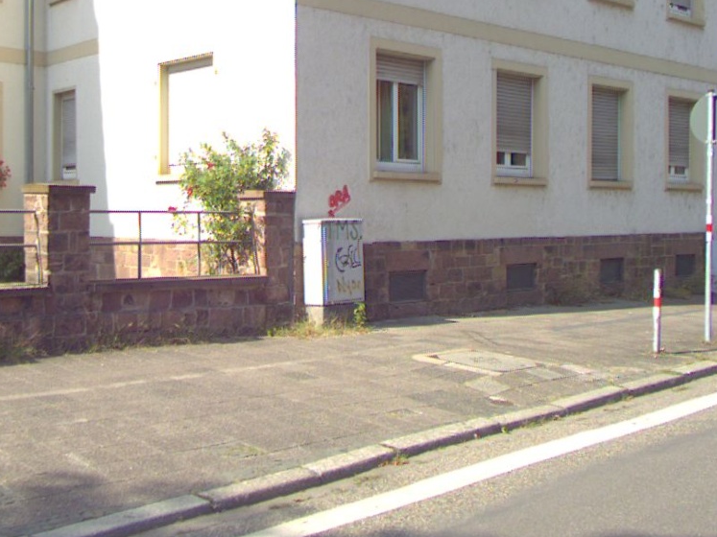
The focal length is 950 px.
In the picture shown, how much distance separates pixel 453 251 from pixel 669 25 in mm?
7378

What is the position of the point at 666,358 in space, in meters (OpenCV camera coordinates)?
(3.09, 0.87, 10.79)

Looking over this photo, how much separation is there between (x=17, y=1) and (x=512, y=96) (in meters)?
8.04

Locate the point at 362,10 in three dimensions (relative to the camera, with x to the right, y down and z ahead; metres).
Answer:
(0.04, -3.17, 12.26)

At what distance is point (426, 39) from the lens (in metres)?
13.2

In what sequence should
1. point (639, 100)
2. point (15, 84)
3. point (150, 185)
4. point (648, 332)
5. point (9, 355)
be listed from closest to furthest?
point (9, 355) < point (648, 332) < point (150, 185) < point (15, 84) < point (639, 100)

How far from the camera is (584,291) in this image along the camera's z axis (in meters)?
16.0

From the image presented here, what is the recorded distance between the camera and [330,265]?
11447 mm

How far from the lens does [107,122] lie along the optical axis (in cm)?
1415

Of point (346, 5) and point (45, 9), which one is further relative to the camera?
point (45, 9)

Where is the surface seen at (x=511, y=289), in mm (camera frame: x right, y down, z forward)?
(2163, 267, 14818)

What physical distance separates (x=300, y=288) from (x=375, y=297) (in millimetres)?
1319

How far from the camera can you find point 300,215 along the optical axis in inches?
457

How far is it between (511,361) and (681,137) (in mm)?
11016

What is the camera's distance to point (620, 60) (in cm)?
1704

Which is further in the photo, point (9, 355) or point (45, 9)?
point (45, 9)

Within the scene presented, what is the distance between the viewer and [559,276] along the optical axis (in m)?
15.8

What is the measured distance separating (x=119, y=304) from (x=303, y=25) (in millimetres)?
4100

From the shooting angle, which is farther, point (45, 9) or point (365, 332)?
point (45, 9)

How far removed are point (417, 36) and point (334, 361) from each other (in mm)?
5458

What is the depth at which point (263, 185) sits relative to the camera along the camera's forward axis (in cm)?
1146

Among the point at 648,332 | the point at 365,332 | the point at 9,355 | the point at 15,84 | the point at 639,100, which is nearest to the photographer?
the point at 9,355

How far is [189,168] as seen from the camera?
11545mm
